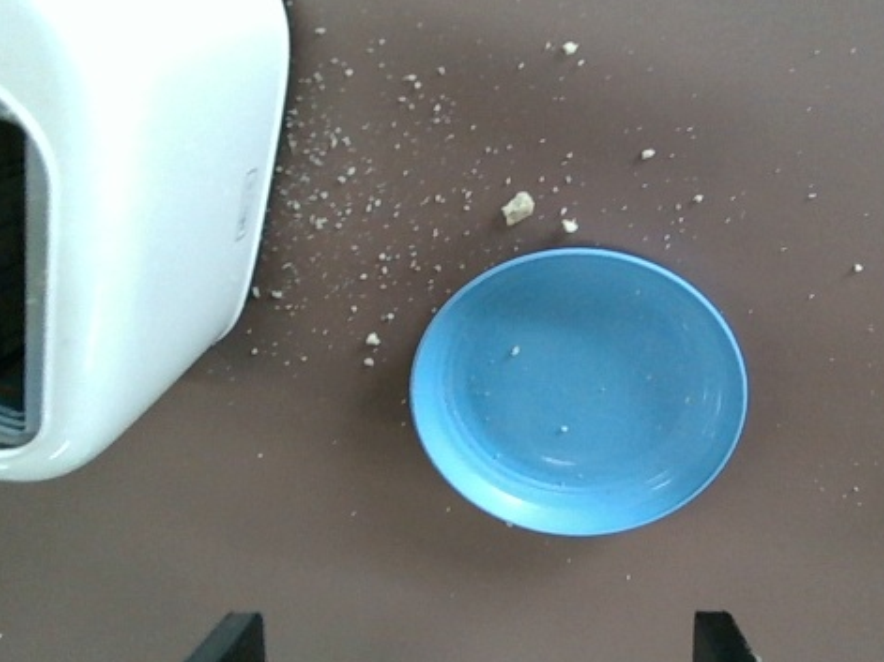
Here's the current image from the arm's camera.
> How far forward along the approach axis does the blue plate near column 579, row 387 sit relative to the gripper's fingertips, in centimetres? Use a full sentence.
The blue plate near column 579, row 387 lies ahead of the gripper tips, along the gripper axis, by 28.3 centimetres.
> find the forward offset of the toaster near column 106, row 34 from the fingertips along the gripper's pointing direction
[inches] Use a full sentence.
Measured along the approach axis, the fingertips are short of the toaster near column 106, row 34 by 3.0 inches.
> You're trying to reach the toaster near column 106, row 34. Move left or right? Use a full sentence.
Relative to the end effector, the toaster near column 106, row 34 falls on the left.
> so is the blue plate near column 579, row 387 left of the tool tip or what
no
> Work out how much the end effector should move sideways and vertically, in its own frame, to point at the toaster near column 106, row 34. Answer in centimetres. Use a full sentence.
Aligning the claw with the toaster near column 106, row 34 in the gripper frame takes 12.2 centimetres left and 15.6 centimetres up.
